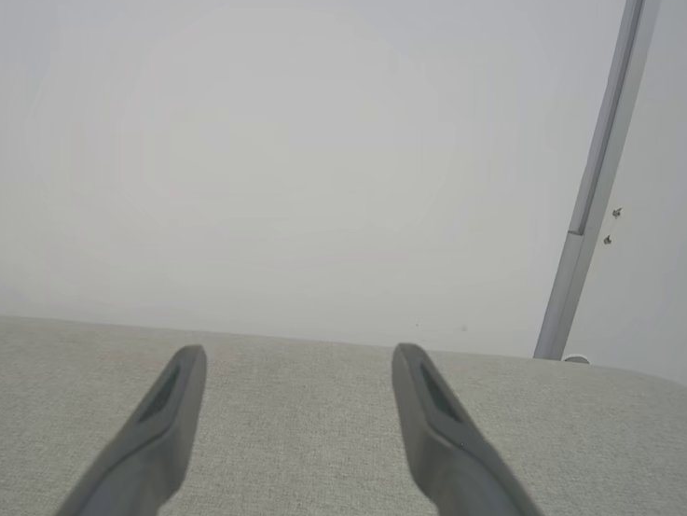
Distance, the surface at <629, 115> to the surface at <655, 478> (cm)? 46.1 centimeters
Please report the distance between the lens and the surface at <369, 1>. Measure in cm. 53.7 centimeters
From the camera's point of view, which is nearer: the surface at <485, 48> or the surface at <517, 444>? The surface at <517, 444>
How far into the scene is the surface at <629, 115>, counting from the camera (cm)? 61.9 centimeters
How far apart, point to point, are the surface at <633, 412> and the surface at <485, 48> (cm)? 40.6 centimeters
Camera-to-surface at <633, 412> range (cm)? 40.6 centimeters
